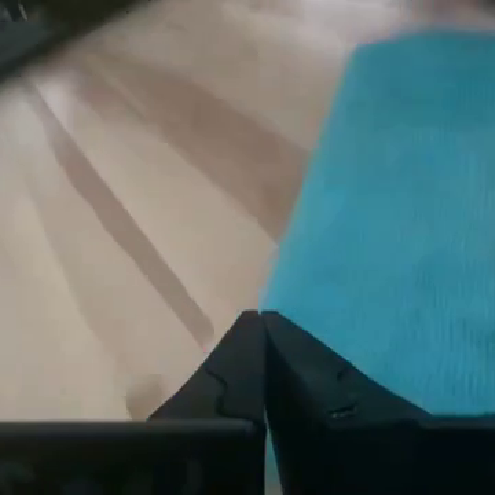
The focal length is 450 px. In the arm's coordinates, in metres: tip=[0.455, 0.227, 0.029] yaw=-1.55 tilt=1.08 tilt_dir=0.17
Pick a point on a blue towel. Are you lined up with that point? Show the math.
Blue towel: at (457, 270)
Where the gripper would land if lowered vertically: (289, 401)
Error right in the image ≈ 0.061 m
Error up in the image ≈ 0.031 m
Image right, in the arm's axes = (cos(yaw), sin(yaw)) = (cos(-1.55), sin(-1.55)) = (0.021, -1.000)
Image up, in the arm's axes = (-sin(yaw), cos(yaw)) = (1.000, 0.021)
Move = error right × image right + error up × image up = 0.061 × (0.021, -1.000) + 0.031 × (1.000, 0.021) = (0.032, -0.060) m
Goal = tip + move = (0.455, 0.227) + (0.032, -0.060) = (0.487, 0.167) m
Distance to move = √(0.032² + (-0.060)²) = 0.068 m
Lined up (within 0.02 m)? 0.068 ≥ 0.02, so no
